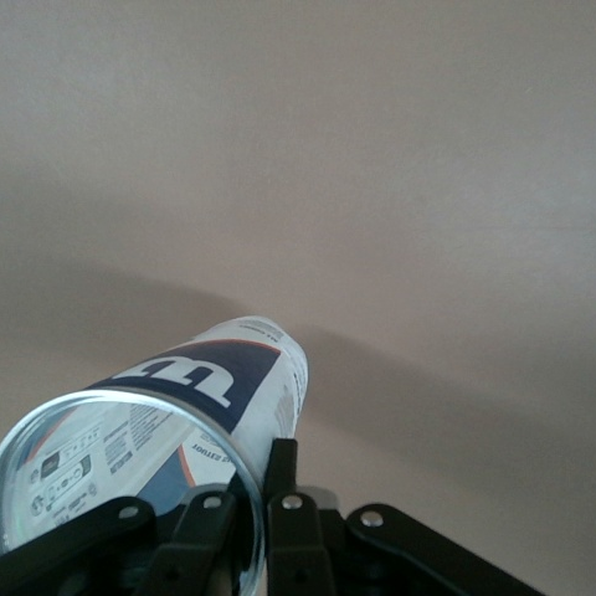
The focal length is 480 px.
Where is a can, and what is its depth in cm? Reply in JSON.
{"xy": [162, 433], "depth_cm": 22.1}
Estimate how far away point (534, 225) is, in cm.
37.3
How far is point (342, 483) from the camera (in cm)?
42.1
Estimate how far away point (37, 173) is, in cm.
38.1
